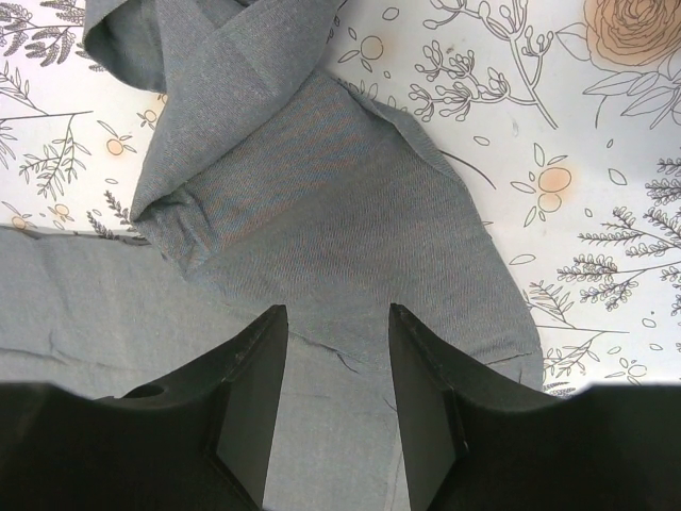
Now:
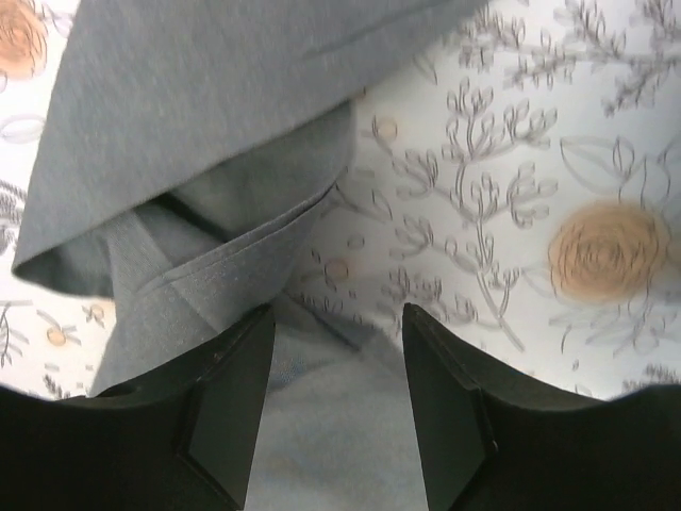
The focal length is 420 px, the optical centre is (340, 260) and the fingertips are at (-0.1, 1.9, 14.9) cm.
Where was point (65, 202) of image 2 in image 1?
out of view
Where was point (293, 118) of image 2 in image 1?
out of view
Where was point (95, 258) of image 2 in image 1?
[148, 52]
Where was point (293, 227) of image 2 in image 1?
out of view
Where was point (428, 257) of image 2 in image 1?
[461, 23]
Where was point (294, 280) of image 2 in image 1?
[331, 62]
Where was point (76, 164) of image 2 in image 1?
out of view
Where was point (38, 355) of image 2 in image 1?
[100, 166]
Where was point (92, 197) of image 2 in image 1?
out of view
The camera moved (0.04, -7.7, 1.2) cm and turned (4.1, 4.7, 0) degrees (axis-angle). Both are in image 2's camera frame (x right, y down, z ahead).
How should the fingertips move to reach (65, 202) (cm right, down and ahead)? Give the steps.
Same point in image 1: out of view, so can't triangulate
Depth ~ 13.8 cm
Right of the camera ~ -9.2 cm
Down from the camera ~ -1.9 cm
Offset = (right, down, depth) - fingertips = (-9.2, -1.9, 13.8) - (-0.1, 1.9, 14.9) = (-9.1, -3.8, -1.1) cm
Would the fingertips close on that exact spot? no
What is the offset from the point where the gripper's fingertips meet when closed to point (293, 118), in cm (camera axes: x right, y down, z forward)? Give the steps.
Same point in image 1: out of view, so can't triangulate
Depth ~ 13.5 cm
Right of the camera = (x - centre x) * depth / focal length = (293 - 340) * 13.5 / 420 = -1.5 cm
Down from the camera = (y - centre y) * depth / focal length = (118 - 260) * 13.5 / 420 = -4.6 cm
Offset = (right, down, depth) - fingertips = (-1.5, -4.6, 13.5) - (-0.1, 1.9, 14.9) = (-1.4, -6.5, -1.4) cm
Would the fingertips close on that exact spot? no
